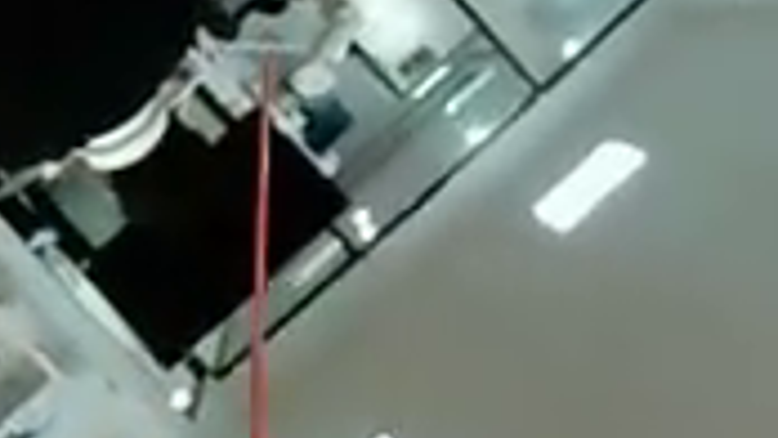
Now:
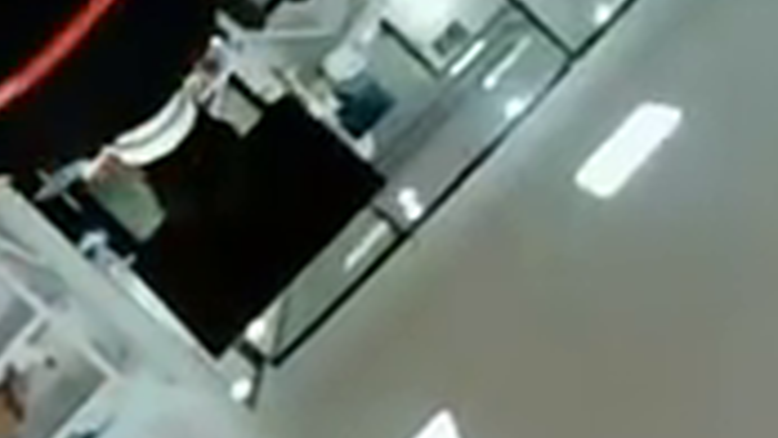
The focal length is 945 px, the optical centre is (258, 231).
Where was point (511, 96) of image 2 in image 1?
[474, 124]
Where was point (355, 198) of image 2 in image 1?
[318, 218]
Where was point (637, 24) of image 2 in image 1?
[604, 62]
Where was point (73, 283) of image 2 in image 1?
[22, 282]
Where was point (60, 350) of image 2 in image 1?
[3, 348]
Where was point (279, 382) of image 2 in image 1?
[220, 395]
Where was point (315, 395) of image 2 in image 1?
[255, 410]
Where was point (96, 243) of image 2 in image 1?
[45, 242]
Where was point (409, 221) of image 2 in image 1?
[362, 242]
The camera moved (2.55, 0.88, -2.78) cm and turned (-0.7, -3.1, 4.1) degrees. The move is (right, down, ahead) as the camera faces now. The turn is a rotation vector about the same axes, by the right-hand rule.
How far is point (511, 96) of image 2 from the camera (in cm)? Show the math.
Match in image 1: (474, 124)
Lens distortion: too large to triangulate
Depth by eye ≈ 624.5 cm
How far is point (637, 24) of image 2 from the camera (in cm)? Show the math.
Match in image 1: (604, 62)
Lens distortion: too large to triangulate
Depth by eye ≈ 581.8 cm
